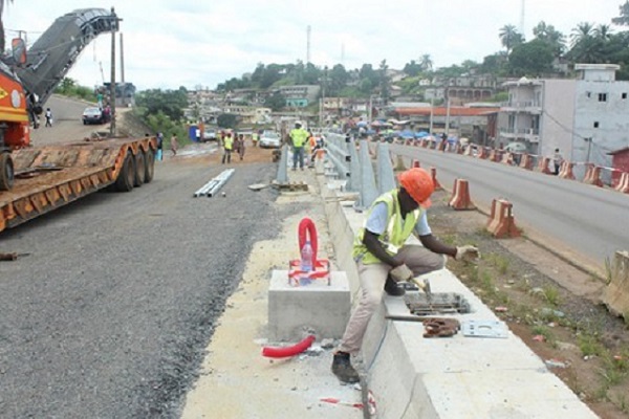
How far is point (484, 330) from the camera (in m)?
5.082
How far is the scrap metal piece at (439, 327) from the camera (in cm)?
500.8
